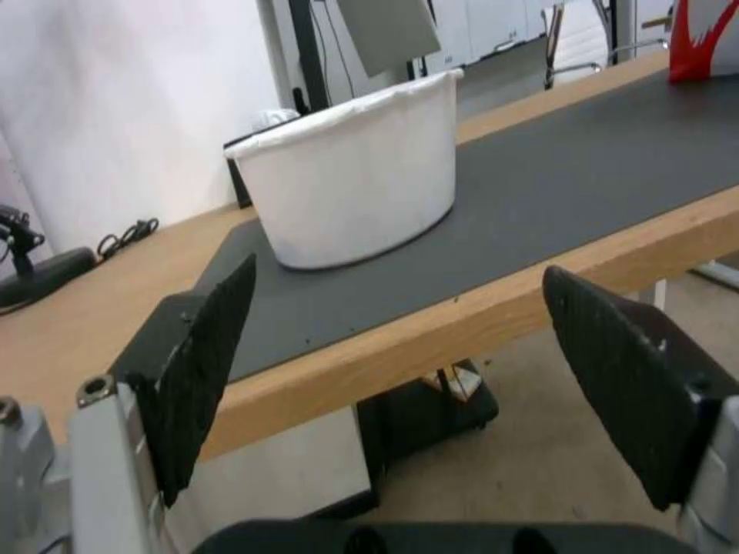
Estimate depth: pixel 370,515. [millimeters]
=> 1085
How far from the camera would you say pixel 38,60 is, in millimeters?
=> 719
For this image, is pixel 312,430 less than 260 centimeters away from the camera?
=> Yes
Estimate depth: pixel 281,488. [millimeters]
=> 1077
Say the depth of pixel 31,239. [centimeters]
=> 63.3
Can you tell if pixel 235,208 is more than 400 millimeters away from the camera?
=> Yes
